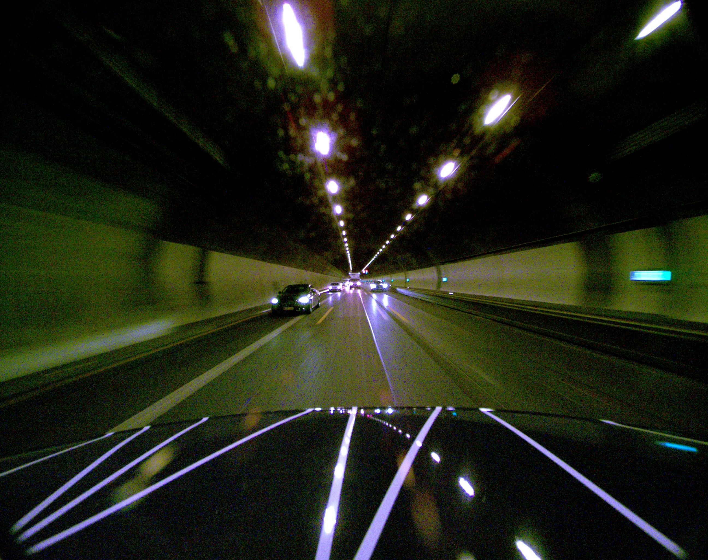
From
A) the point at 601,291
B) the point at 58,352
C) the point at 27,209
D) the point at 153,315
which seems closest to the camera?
the point at 27,209

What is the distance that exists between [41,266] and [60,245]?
515 millimetres

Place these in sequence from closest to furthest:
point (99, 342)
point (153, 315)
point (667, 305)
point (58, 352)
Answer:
point (58, 352)
point (99, 342)
point (153, 315)
point (667, 305)

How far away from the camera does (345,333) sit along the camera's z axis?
787cm

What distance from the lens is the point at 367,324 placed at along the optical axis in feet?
30.3

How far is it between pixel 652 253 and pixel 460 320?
6.65m

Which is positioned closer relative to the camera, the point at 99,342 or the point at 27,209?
the point at 27,209

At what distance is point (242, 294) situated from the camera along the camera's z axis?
14335 mm

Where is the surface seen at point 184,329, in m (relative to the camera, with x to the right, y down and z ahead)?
(-6.10, 1.66, 8.89)

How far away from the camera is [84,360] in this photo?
5238 millimetres

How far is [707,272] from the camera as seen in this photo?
686cm

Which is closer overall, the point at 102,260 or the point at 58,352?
the point at 58,352

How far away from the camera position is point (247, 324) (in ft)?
33.7

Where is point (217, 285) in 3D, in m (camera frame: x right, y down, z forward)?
(-6.57, 0.14, 11.82)

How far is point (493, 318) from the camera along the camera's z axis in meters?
8.63

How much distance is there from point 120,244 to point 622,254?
53.7 ft

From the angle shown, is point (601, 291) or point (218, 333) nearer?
point (218, 333)

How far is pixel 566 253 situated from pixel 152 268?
16737mm

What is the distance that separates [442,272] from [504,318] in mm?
22563

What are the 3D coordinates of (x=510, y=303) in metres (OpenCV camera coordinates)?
(8.84, 1.16, 14.15)

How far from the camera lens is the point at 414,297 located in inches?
820

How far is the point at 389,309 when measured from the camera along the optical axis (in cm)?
1340

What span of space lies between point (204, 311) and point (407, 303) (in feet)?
37.5
